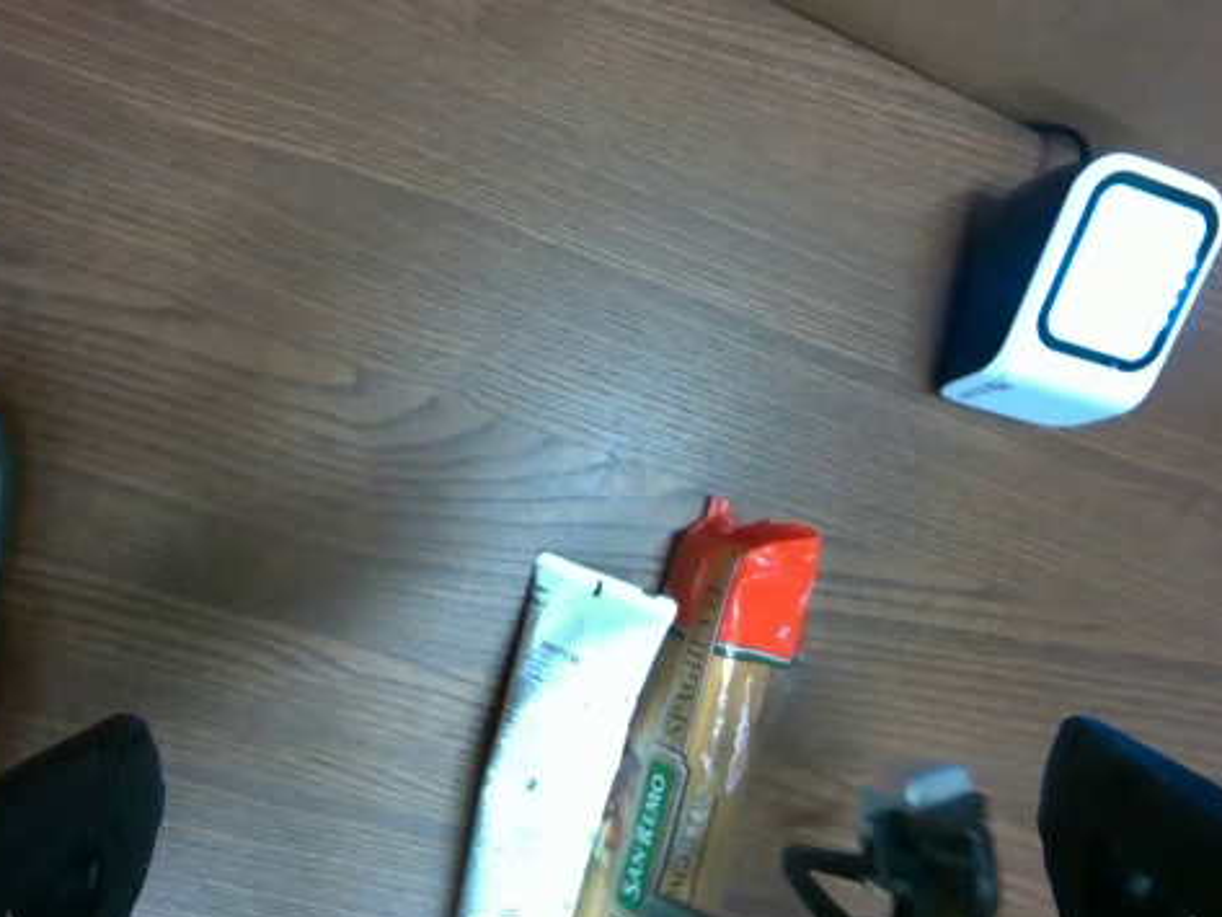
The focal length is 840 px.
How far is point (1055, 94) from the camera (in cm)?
44.0
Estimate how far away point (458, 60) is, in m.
0.398
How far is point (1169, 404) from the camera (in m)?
0.493
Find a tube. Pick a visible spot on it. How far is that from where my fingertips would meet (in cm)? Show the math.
Where the fingertips would meet: at (581, 765), depth ≈ 9.5 cm
Tube: at (598, 623), depth ≈ 38.9 cm
Ahead = object depth - fingertip depth = 38.9 - 9.5 = 29.4 cm
Right of the fingertips ≈ 0.5 cm
Down from the fingertips ≈ 3.8 cm
Straight-line distance = √(ahead² + right² + down²) = √(29.4² + 0.5² + 3.8²) = 29.6 cm
